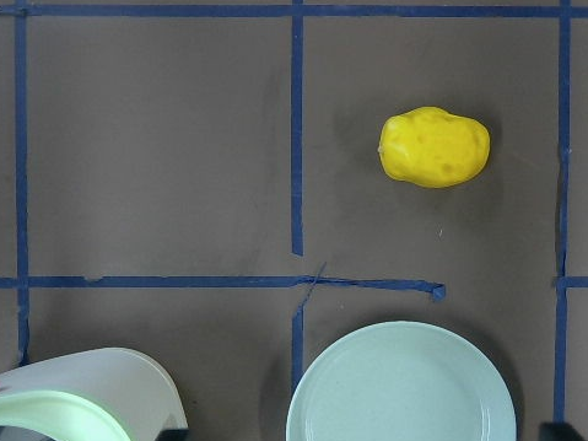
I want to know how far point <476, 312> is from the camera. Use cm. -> 50.0
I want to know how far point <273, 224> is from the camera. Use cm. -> 50.5
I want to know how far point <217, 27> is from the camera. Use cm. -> 50.1
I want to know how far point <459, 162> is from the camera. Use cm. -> 44.5
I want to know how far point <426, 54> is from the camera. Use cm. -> 49.4
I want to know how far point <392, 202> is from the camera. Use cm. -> 50.0
